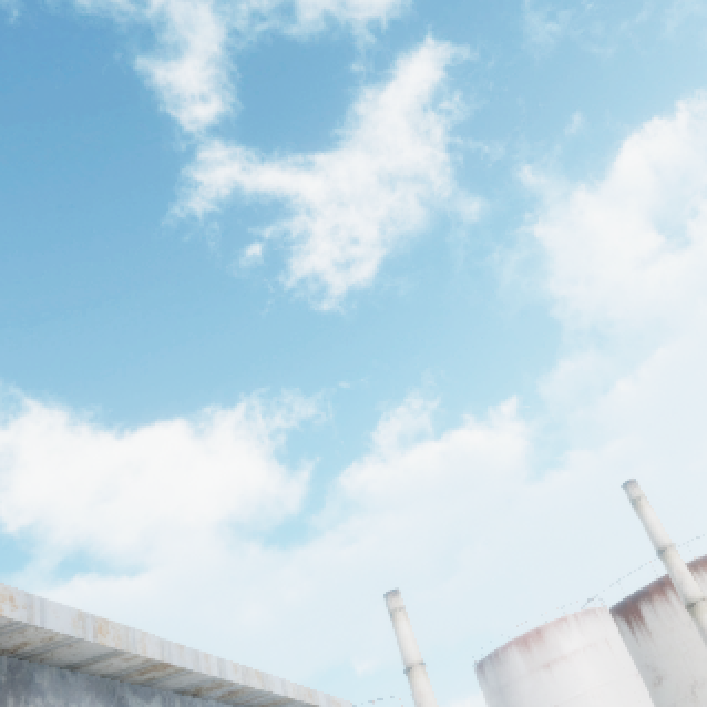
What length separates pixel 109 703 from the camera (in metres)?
5.68

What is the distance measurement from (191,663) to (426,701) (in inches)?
2406

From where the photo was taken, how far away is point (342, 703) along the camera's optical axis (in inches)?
383

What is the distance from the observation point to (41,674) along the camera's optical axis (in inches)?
201

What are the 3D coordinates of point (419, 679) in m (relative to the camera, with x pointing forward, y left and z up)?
(61.89, -6.40, -27.15)

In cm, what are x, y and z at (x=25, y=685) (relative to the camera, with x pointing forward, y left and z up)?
(492, 193, -201)

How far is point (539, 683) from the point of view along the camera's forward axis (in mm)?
57392

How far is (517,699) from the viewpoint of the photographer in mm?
58219

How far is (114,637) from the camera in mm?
5238

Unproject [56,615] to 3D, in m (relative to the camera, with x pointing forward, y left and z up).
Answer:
(4.74, 1.70, -1.54)

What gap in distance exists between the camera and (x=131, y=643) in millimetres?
5420

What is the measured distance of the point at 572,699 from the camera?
55.9m

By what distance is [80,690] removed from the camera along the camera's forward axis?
5.42 metres
